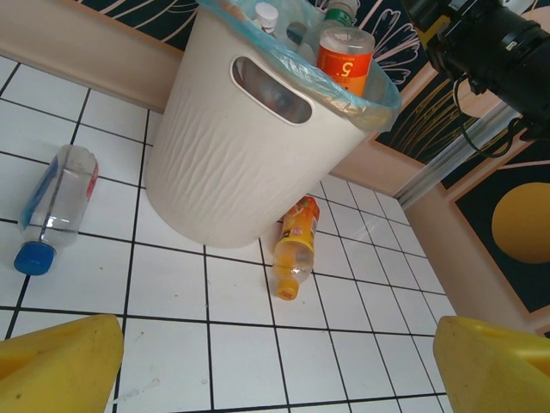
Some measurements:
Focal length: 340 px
> Please report the left/right offset of the blue cap from the gripper. (in cm)
left: 23.6 centimeters
> Side offset from my fingertips to the orange label near (348, 69), in cm?
right: 7.8 centimeters
> With 9 centimeters more along my pointing direction, would I still be short of the blue cap?
yep
> With respect to the gripper, is the bin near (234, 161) located on the left or on the right?
left
> Say whether the yellow-labelled bottle is less than 20 centimeters from the pincer tips.
nope
